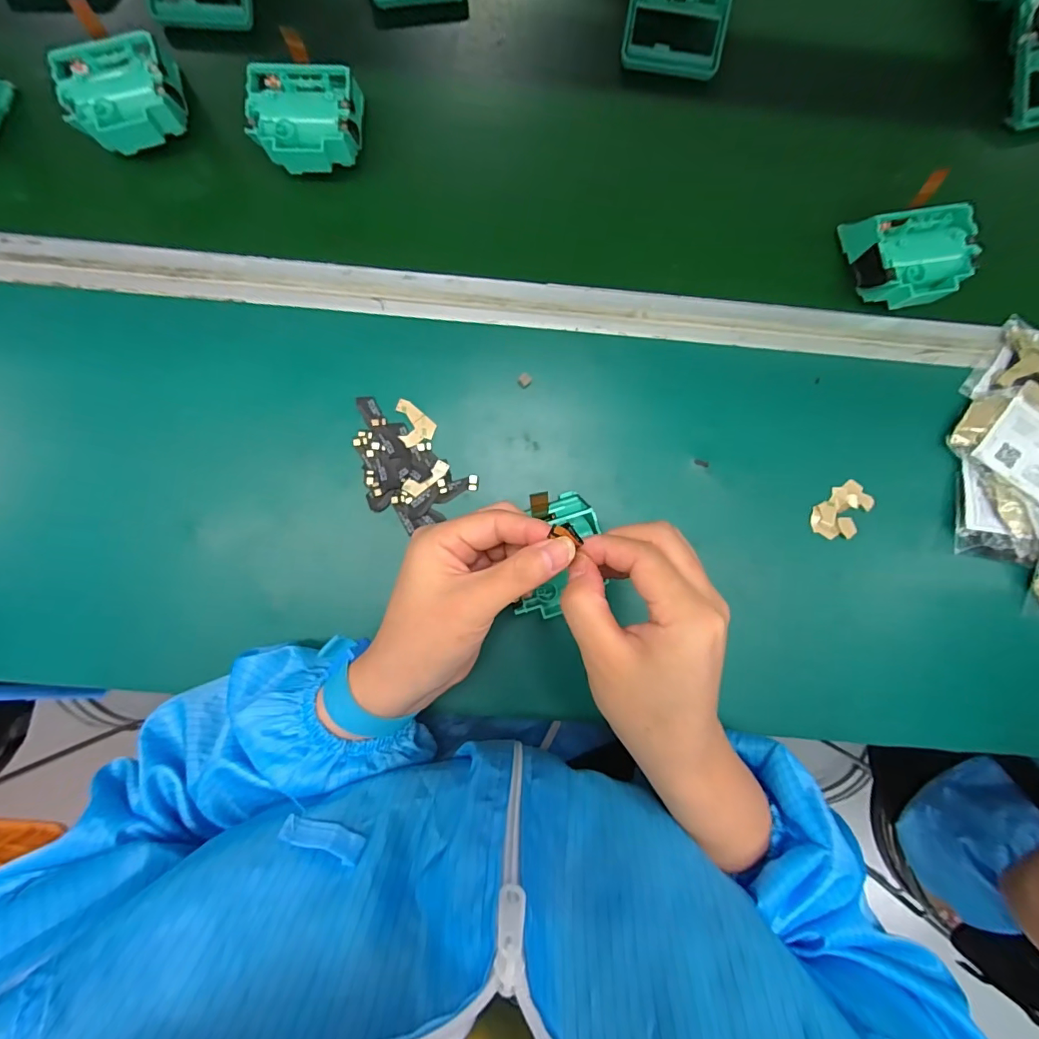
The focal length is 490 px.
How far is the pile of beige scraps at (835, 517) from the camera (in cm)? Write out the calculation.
Opposite edges: (814, 533), (862, 485)
Physical span ≈ 5.3 cm
Span in the image = sqrt((862 - 814)^2 + (533 - 485)^2) = 68 px
Depth = focal length * physical span / span in the image = 490 * 5.3 / 68 = 38.2 cm
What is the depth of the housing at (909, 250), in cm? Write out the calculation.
Opposite edges: (843, 255), (978, 229)
Physical span ≈ 10.6 cm
Span in the image = sqrt((978 - 843)^2 + (255 - 229)^2) = 137 px
Depth = focal length * physical span / span in the image = 490 * 10.6 / 137 = 37.9 cm
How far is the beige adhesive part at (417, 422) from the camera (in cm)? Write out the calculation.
Opposite edges: (408, 400), (408, 448)
Physical span ≈ 3.7 cm
Span in the image = 448 - 400 = 48 px
Depth = focal length * physical span / span in the image = 490 * 3.7 / 48 = 37.8 cm
